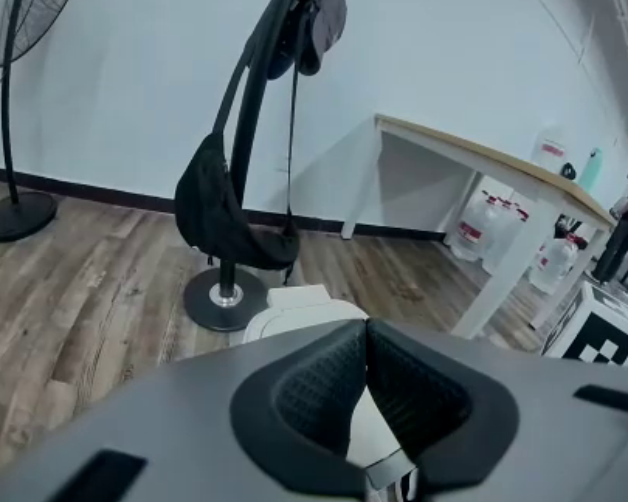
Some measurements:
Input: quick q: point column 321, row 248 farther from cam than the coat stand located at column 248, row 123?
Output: yep
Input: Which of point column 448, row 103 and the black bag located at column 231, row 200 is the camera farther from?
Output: Point column 448, row 103 is deeper.
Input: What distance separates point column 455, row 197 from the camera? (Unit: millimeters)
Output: 1596 mm from the camera.
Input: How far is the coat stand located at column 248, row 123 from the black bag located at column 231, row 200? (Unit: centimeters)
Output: About 22.8 cm apart.
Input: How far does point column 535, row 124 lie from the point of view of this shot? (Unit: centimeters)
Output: I'd estimate 129.3 cm.
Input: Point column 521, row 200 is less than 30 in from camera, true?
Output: nope
